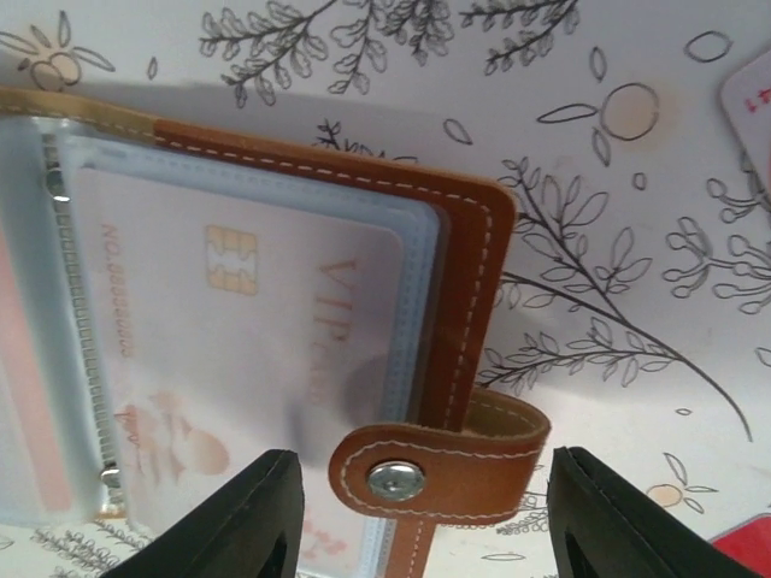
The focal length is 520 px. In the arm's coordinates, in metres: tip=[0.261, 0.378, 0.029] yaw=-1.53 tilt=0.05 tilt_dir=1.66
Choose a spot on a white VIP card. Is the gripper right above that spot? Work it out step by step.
White VIP card: at (243, 288)
Where the gripper would land: (432, 477)
Error right in the picture ≈ -0.031 m
Error up in the picture ≈ 0.036 m
Picture right, in the arm's axes = (cos(yaw), sin(yaw)) = (cos(-1.53), sin(-1.53)) = (0.041, -0.999)
Picture up, in the arm's axes = (-sin(yaw), cos(yaw)) = (0.999, 0.041)
Move = error right × picture right + error up × picture up = -0.031 × (0.041, -0.999) + 0.036 × (0.999, 0.041) = (0.035, 0.032) m
Target = tip + move = (0.261, 0.378) + (0.035, 0.032) = (0.296, 0.410) m
Length of the move = √(0.035² + 0.032²) = 0.047 m
Lined up (within 0.02 m)? 0.047 ≥ 0.02, so no
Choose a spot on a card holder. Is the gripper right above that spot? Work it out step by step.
Card holder: at (165, 231)
Where the gripper would land: (432, 477)
Error right in the picture ≈ -0.042 m
Error up in the picture ≈ 0.046 m
Picture right, in the arm's axes = (cos(yaw), sin(yaw)) = (cos(-1.53), sin(-1.53)) = (0.041, -0.999)
Picture up, in the arm's axes = (-sin(yaw), cos(yaw)) = (0.999, 0.041)
Move = error right × picture right + error up × picture up = -0.042 × (0.041, -0.999) + 0.046 × (0.999, 0.041) = (0.044, 0.044) m
Target = tip + move = (0.261, 0.378) + (0.044, 0.044) = (0.305, 0.422) m
Length of the move = √(0.044² + 0.044²) = 0.062 m
Lined up (within 0.02 m)? 0.062 ≥ 0.02, so no
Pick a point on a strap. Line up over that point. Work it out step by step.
Strap: at (474, 463)
Where the gripper would land: (432, 477)
Error right in the picture ≈ 0.007 m
Error up in the picture ≈ 0.011 m
Picture right, in the arm's axes = (cos(yaw), sin(yaw)) = (cos(-1.53), sin(-1.53)) = (0.041, -0.999)
Picture up, in the arm's axes = (-sin(yaw), cos(yaw)) = (0.999, 0.041)
Move = error right × picture right + error up × picture up = 0.007 × (0.041, -0.999) + 0.011 × (0.999, 0.041) = (0.011, -0.007) m
Target = tip + move = (0.261, 0.378) + (0.011, -0.007) = (0.272, 0.371) m
Length of the move = √(0.011² + (-0.007)²) = 0.013 m
Lined up before the move (within 0.02 m)? 0.013 < 0.02, so yes
